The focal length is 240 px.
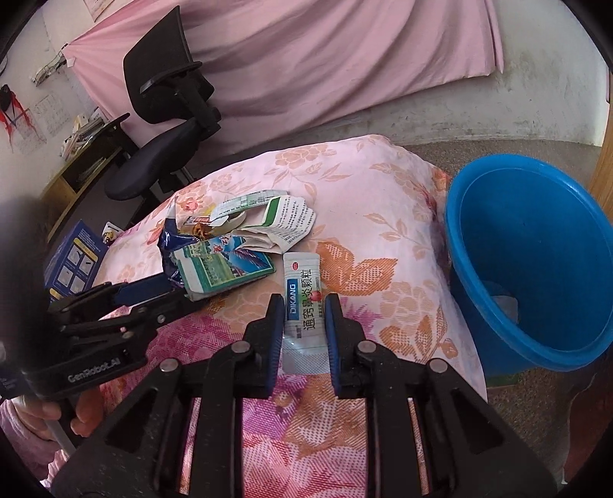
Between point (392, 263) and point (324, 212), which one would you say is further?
point (324, 212)

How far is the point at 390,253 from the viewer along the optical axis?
14.6cm

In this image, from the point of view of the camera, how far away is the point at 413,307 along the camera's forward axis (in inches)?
4.75

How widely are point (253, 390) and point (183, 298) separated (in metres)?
0.098

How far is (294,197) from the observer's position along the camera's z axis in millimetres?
211

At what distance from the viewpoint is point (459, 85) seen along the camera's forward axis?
0.696m

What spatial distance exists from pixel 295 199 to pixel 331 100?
818 millimetres

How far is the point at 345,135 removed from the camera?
40.18 inches

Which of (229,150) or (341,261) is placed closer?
(341,261)

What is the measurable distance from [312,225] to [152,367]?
0.169m

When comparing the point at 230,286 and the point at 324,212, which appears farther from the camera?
the point at 324,212

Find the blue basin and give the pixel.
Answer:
(536, 249)

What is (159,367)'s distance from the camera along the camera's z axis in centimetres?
6.1

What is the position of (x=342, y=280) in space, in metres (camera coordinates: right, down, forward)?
(0.025, 0.022, 0.142)

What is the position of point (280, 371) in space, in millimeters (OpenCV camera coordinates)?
(-12, 69, 112)

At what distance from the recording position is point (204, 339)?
0.135 meters

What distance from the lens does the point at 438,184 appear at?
0.266m

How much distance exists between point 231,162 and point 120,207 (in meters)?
0.777
